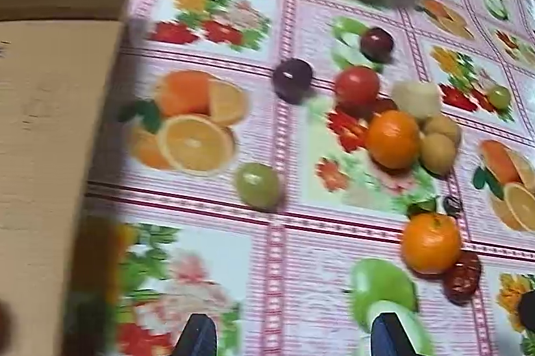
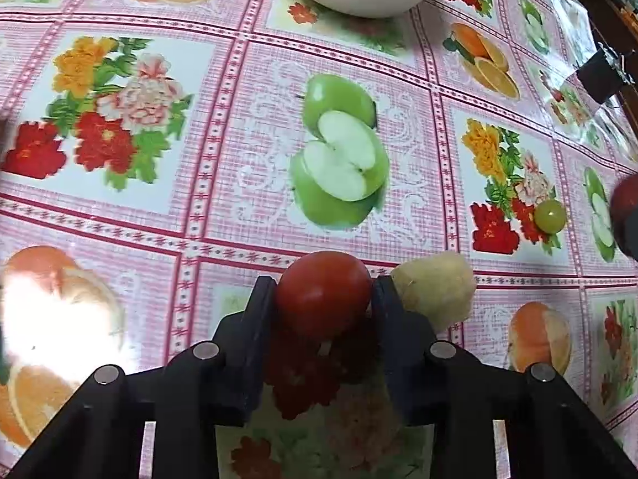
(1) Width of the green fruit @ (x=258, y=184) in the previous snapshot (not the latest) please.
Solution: 25 mm
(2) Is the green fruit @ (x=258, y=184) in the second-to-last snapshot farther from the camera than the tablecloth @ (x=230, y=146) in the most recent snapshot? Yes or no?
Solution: Yes
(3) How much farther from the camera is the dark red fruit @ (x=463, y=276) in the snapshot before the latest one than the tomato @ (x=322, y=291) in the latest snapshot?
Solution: 98 mm
